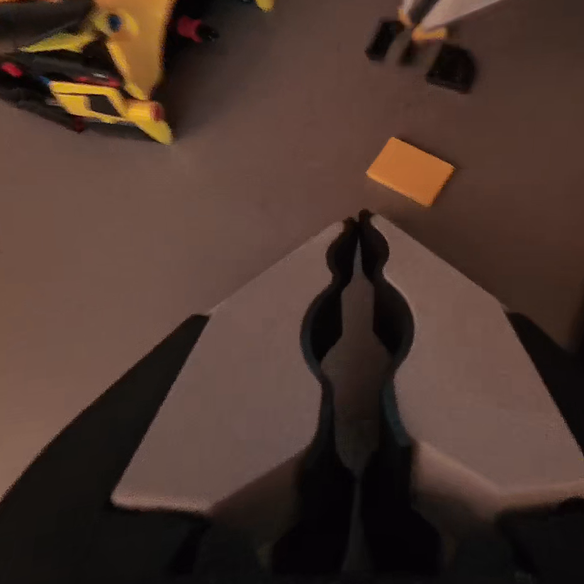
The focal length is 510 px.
1. What's the depth to the point at (503, 106) in millimetres?
161 mm.
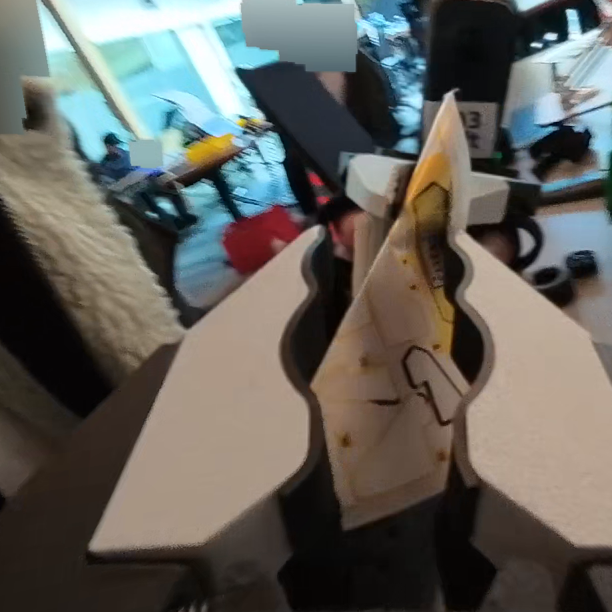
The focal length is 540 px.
2. What's the depth to the point at (275, 162) in millimetres?
4746 mm.
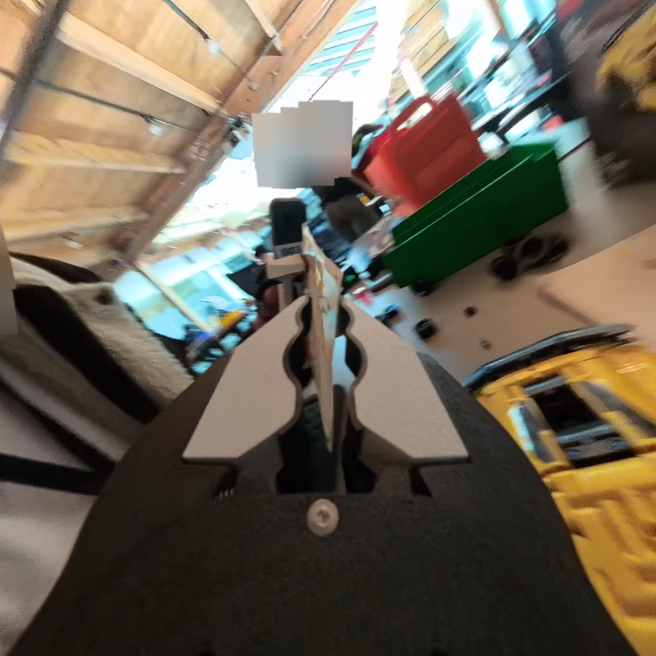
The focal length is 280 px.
3. What's the depth to the point at (517, 112) in millimetres?
689 mm.
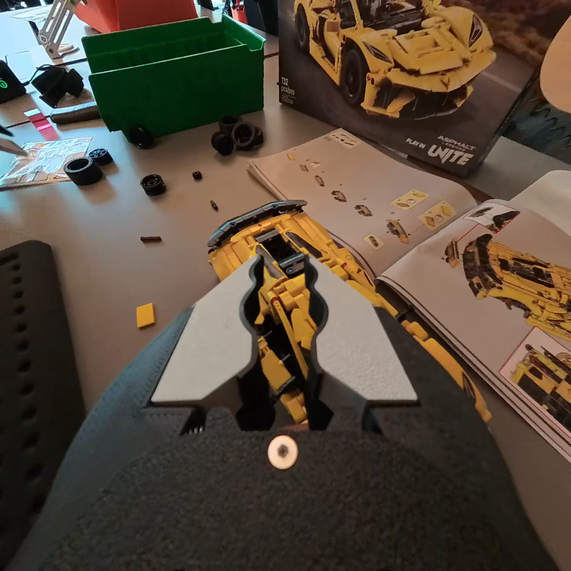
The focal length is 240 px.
4. What's the depth to the point at (290, 262) in millimetres?
208 mm.
